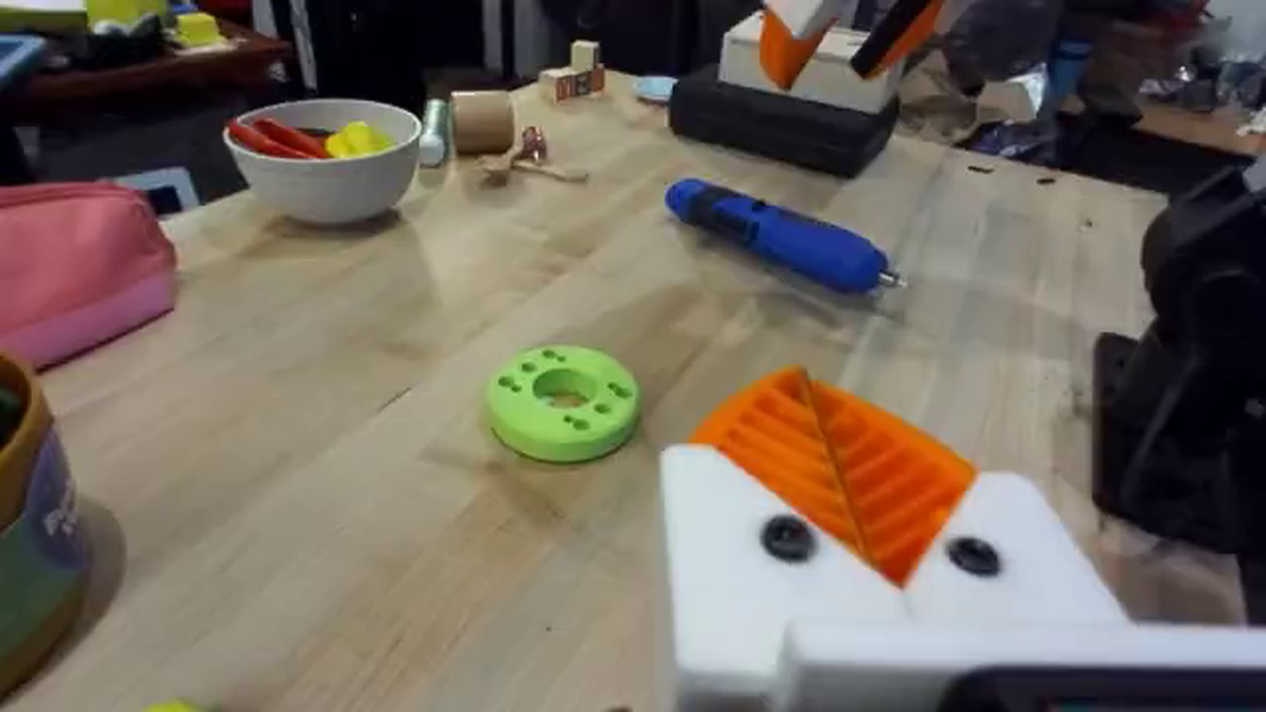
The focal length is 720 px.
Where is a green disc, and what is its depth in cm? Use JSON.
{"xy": [564, 402], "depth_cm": 43.6}
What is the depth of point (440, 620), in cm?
31.8
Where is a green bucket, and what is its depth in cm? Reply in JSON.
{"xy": [30, 534], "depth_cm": 26.2}
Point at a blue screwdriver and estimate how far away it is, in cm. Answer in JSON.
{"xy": [778, 234], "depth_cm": 58.1}
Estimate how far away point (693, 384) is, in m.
0.467
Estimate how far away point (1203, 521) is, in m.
0.388
